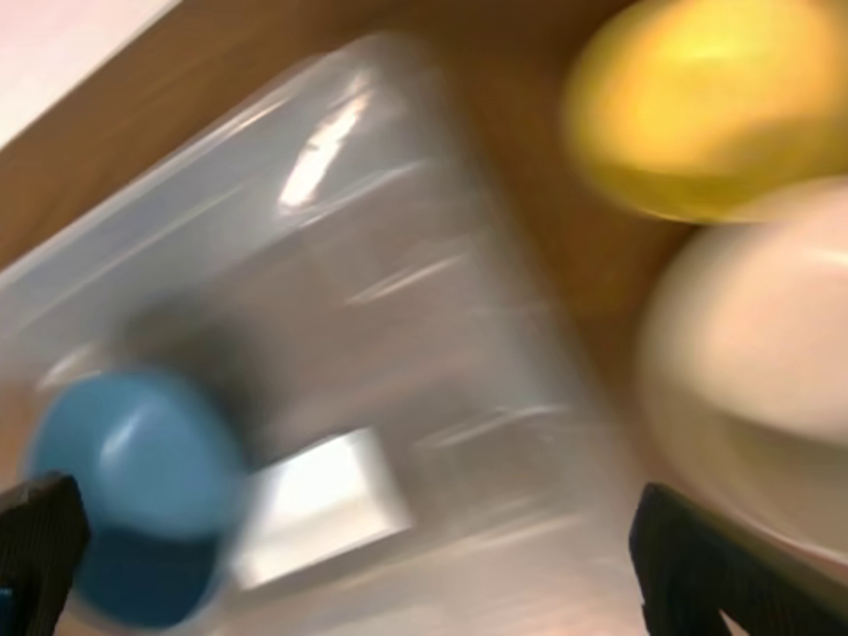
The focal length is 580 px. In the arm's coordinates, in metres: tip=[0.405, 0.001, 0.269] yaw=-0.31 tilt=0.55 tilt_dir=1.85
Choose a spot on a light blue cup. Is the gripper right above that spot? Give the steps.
Light blue cup: pixel (133, 433)
Where the gripper would land: (496, 381)
Error right in the picture ≈ -0.250 m
Error up in the picture ≈ -0.043 m
Picture right, in the arm's axes = (cos(yaw), sin(yaw)) = (cos(-0.31), sin(-0.31)) = (0.952, -0.305)
Picture up, in the arm's axes = (-sin(yaw), cos(yaw)) = (0.305, 0.952)
Move = error right × picture right + error up × picture up = -0.250 × (0.952, -0.305) + (-0.043) × (0.305, 0.952) = (-0.251, 0.035) m
Target = tip + move = (0.405, 0.001) + (-0.251, 0.035) = (0.154, 0.036) m
Distance to move = √((-0.251)² + 0.035²) = 0.253 m
Lined up (within 0.02 m)? 0.253 ≥ 0.02, so no
